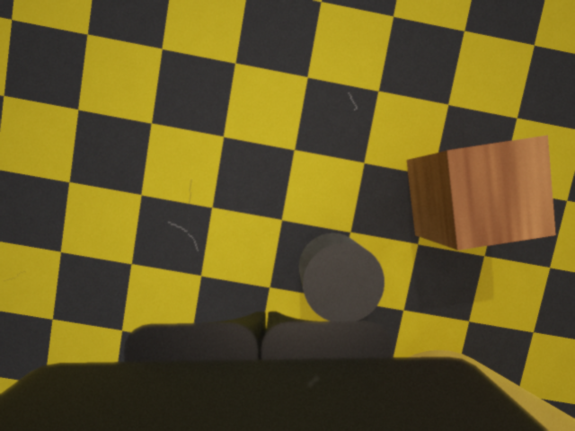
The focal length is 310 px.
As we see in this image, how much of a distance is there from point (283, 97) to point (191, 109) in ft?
0.123

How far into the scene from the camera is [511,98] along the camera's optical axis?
129mm

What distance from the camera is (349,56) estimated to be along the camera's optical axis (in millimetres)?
126

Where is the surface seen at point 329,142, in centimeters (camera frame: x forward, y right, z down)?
(12.9, 1.7, -3.0)

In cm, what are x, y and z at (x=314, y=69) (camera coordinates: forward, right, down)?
(12.6, 1.1, -5.9)

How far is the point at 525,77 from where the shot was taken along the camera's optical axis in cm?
12.8

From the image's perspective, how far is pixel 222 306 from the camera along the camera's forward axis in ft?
0.440

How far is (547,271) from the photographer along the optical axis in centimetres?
13.6

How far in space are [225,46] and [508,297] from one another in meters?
0.159

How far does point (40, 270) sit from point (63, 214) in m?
0.026

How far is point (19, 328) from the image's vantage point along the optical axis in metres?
0.133

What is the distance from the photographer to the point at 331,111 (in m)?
0.128

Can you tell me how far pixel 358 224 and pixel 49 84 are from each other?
5.38 inches

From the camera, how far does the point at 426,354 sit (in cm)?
13.5

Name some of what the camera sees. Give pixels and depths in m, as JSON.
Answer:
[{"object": "block", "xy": [483, 194], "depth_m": 0.100}, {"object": "cap", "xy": [340, 278], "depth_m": 0.109}]
